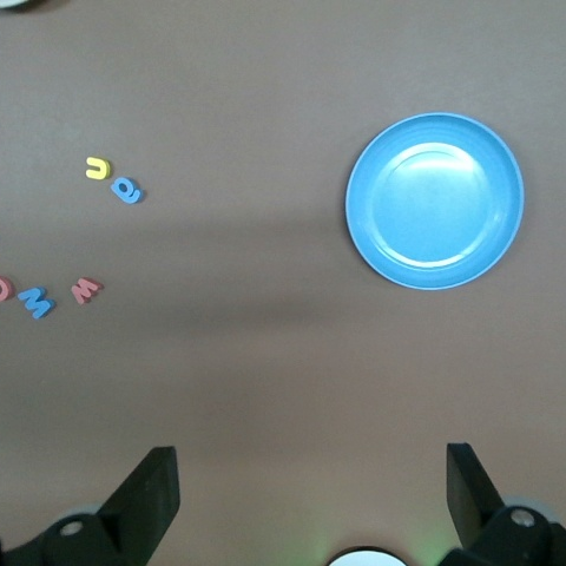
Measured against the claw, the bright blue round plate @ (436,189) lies right.
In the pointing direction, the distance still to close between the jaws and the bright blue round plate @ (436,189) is 0.375 m.
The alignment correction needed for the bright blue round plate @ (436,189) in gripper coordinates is 0.121 m to the right and 0.127 m up.
